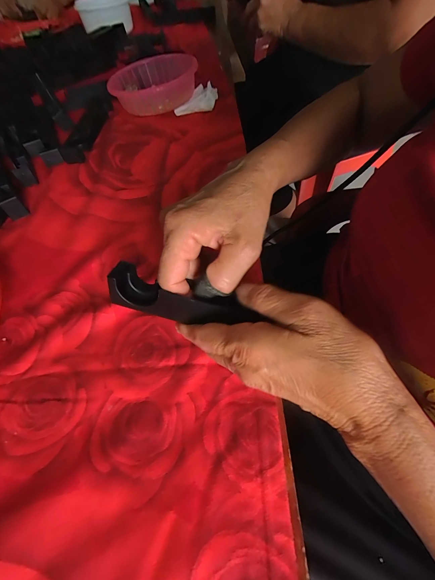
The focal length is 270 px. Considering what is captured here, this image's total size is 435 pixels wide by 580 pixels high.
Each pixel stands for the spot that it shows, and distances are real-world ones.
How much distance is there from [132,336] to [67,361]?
0.204ft

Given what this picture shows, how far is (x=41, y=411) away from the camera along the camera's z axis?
225mm

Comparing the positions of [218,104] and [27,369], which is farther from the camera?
[218,104]

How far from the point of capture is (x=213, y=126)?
1.507 feet

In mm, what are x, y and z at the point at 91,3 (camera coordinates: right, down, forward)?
(-340, -775, 726)

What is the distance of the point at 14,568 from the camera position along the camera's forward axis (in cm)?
17.1

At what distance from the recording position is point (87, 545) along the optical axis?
0.575 ft

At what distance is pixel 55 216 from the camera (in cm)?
36.5

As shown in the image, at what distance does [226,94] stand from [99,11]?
20.59 inches

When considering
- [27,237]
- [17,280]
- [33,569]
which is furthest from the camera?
[27,237]

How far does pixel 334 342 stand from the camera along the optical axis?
0.504 feet

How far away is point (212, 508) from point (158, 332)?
144 mm

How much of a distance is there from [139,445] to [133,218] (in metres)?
0.263

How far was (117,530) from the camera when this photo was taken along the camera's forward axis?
0.178 metres

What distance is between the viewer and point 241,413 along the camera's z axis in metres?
0.214

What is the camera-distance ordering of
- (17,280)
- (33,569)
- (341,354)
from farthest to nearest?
(17,280), (33,569), (341,354)

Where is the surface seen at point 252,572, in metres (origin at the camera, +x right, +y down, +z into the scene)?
(0.021, 0.172, 0.163)

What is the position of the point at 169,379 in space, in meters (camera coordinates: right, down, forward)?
(-0.042, 0.078, 0.233)

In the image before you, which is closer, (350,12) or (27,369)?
(27,369)

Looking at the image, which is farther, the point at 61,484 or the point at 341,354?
the point at 61,484

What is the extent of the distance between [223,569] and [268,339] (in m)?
0.143

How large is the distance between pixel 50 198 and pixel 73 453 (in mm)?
337

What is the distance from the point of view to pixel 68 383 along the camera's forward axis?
0.236 meters
